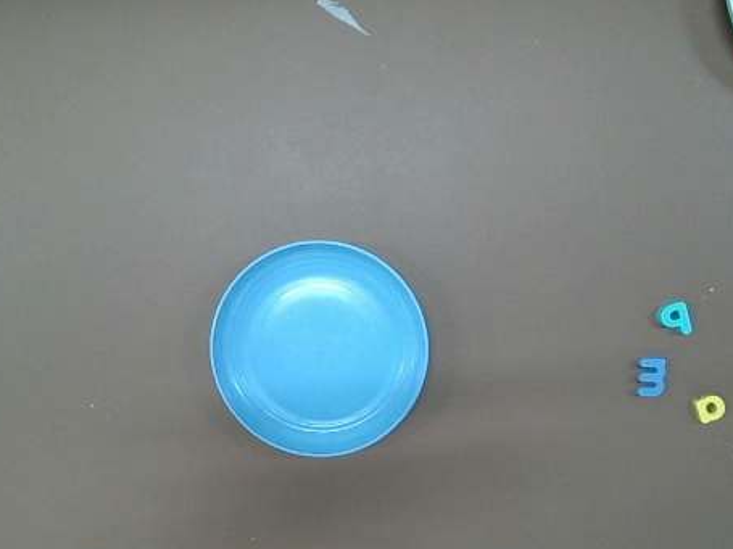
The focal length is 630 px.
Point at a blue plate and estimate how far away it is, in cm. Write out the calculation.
Position in the image: (318, 338)
Edges: (211, 349), (427, 349)
Apparent span = 427 - 211 = 216 px
Physical span ≈ 19.4 cm
Distance from the camera = focal length × physical span / apparent span = 630 × 19.4 / 216 = 56.6 cm
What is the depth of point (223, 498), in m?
0.606
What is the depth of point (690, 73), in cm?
55.2
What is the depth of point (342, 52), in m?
0.555
